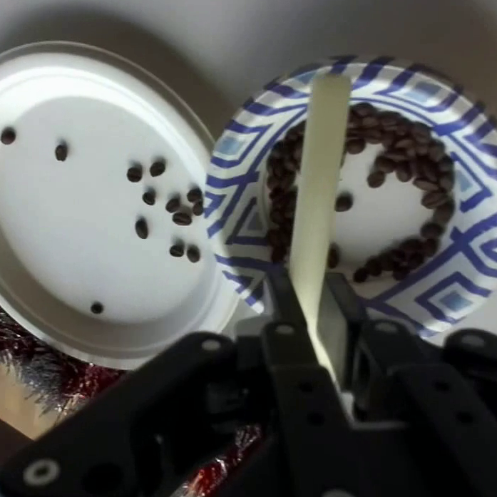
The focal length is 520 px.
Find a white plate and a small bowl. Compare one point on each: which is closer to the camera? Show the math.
White plate: pixel (43, 213), depth ~ 36.7 cm
Small bowl: pixel (446, 288), depth ~ 26.1 cm
Compare the depths: 26.1 < 36.7
Closer to the camera: small bowl
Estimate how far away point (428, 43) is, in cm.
24.1
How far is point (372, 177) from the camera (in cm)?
26.7
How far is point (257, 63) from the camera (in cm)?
27.5
